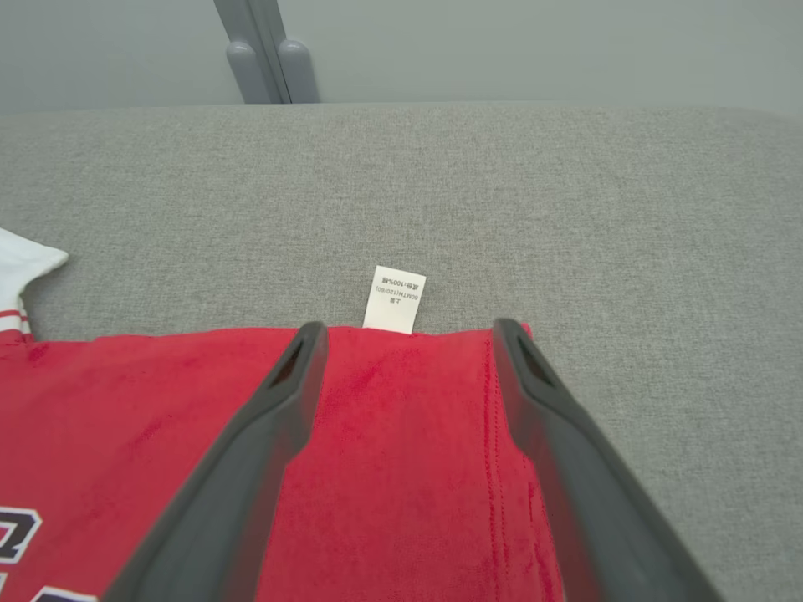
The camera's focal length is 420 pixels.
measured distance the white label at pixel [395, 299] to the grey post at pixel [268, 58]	48.5 cm
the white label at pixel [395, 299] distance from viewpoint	21.3 cm
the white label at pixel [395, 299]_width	2.6 cm
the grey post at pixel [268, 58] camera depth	53.9 cm
